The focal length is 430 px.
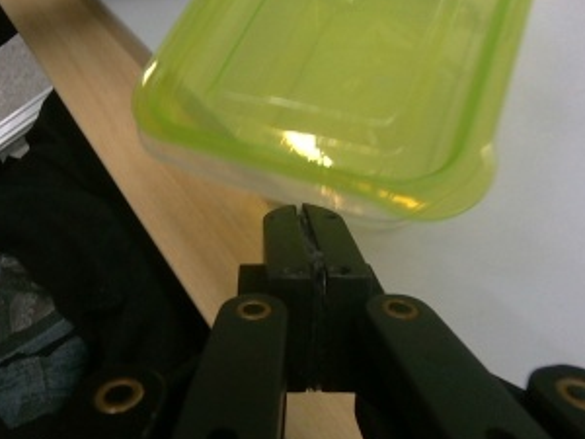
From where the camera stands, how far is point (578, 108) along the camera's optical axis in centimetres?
17.1

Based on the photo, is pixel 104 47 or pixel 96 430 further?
pixel 104 47

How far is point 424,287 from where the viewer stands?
0.151m

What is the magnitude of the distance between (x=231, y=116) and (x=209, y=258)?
2.69 inches

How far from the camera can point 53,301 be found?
0.235m

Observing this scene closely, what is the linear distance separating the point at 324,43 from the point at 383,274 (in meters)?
0.121

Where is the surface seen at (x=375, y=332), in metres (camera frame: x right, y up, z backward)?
(0.013, -0.018, -0.068)

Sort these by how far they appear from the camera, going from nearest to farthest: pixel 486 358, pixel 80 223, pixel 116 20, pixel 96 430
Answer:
pixel 96 430 < pixel 486 358 < pixel 116 20 < pixel 80 223

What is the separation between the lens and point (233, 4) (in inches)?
8.83

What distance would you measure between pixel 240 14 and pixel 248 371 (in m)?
0.212

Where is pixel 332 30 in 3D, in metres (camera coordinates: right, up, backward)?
(0.020, 0.095, -0.213)

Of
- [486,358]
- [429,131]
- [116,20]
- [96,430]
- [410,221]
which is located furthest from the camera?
[116,20]

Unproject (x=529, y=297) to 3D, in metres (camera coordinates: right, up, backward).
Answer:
(0.077, -0.026, -0.145)

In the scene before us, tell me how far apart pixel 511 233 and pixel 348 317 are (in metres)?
0.101

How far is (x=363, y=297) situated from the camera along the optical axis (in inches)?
3.14

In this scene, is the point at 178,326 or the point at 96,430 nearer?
the point at 96,430

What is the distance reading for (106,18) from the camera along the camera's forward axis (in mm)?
263

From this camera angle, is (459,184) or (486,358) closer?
(486,358)

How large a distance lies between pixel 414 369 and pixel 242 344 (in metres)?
0.024

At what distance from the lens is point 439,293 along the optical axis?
15.0 cm

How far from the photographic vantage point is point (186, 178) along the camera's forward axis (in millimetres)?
206

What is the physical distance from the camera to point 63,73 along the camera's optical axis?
0.256 m

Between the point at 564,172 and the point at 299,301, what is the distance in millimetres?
131
